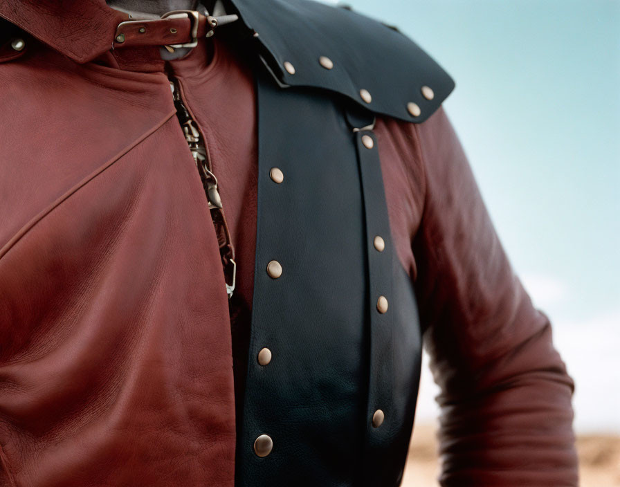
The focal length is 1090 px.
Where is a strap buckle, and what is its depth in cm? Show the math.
Position in the image: (193, 21)
Opposite edges: (179, 10), (195, 46)
Size in the image = sqrt((195 - 179)^2 + (46 - 10)^2) = 39 px
Real size ≈ 3.2 cm
Depth = focal length * real size / size in the image = 1090 * 3.2 / 39 = 89.4 cm
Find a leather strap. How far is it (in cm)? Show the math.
Position in the image: (165, 30)
Opposite edges: (114, 37), (216, 23)
Size in the image = sqrt((216 - 114)^2 + (37 - 23)^2) = 103 px
Real size ≈ 8.2 cm
Depth = focal length * real size / size in the image = 1090 * 8.2 / 103 = 86.8 cm
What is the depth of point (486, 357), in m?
1.06
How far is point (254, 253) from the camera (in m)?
0.88
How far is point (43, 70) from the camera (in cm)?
84.1
